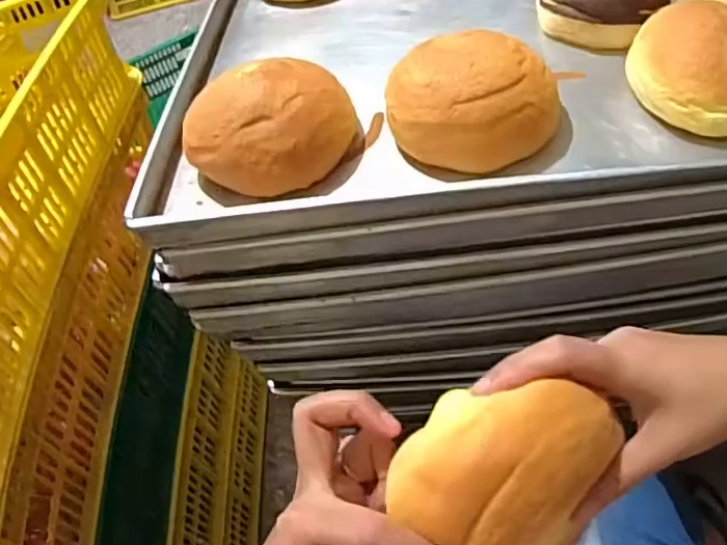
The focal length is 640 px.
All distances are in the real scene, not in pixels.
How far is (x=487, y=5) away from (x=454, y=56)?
20.2 centimetres

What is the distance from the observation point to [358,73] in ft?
1.616

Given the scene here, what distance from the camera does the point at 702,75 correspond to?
0.360 metres

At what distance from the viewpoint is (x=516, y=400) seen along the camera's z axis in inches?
9.34

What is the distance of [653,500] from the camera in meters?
0.465

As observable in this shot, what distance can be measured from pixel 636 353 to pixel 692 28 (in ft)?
0.831

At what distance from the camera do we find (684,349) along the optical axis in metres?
0.252

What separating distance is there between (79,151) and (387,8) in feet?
1.068

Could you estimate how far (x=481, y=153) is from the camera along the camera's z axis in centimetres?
37.5

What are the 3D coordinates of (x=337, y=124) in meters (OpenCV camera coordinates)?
(-0.017, -0.096, 0.408)

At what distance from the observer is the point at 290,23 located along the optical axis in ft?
1.882

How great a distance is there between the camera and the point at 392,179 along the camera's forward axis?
39.7cm

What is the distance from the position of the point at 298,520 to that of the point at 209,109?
26.3cm

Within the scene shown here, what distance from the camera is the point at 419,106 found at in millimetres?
377

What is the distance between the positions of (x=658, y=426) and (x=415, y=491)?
0.353 feet

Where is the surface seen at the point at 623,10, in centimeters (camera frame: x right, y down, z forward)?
(19.5, -19.8, 42.8)

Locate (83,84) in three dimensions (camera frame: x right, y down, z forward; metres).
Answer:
(-0.284, -0.179, 0.576)
